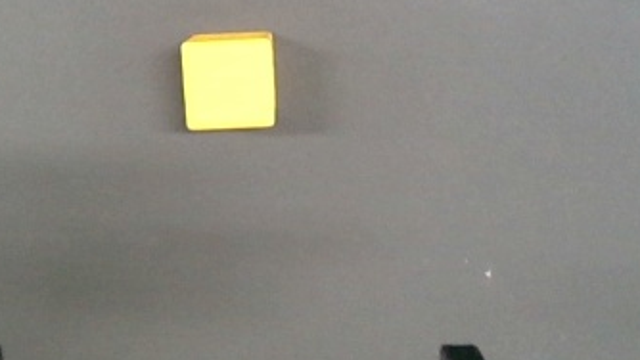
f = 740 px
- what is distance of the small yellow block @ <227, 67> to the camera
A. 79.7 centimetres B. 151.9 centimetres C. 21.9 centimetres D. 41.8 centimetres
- D.
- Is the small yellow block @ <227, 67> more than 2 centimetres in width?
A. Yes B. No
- A.
